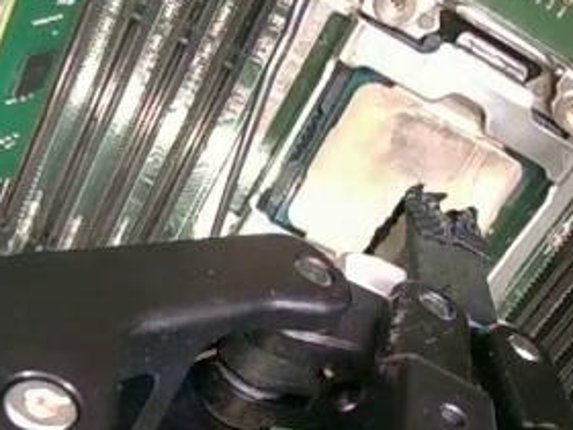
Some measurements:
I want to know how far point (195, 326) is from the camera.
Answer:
9.4 centimetres, roughly.
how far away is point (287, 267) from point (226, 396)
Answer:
I'd say 2.0 centimetres.
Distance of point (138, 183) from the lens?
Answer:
Roughly 19.1 centimetres from the viewpoint.
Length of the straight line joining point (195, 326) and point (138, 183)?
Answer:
~10.1 centimetres
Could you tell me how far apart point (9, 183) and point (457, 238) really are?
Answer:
Roughly 9.8 centimetres.
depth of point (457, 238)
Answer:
15.5 centimetres from the camera.
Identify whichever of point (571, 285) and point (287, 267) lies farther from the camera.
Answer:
Farther: point (571, 285)
